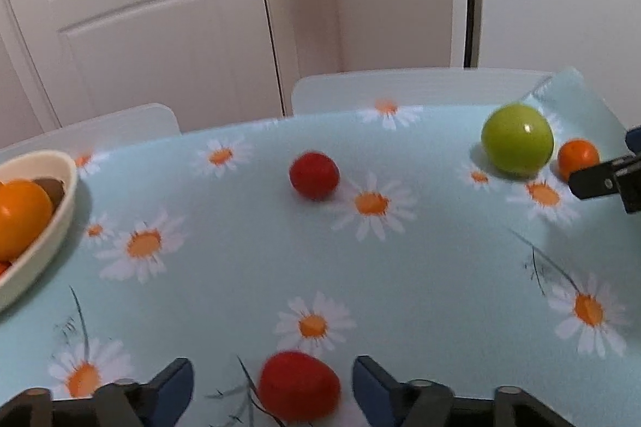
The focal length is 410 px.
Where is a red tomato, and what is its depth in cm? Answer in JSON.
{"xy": [298, 386], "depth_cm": 16.4}
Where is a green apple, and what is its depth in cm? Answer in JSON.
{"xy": [516, 136], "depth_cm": 23.7}
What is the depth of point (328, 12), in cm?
100.6
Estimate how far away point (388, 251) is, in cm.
23.7
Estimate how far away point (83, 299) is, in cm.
24.6
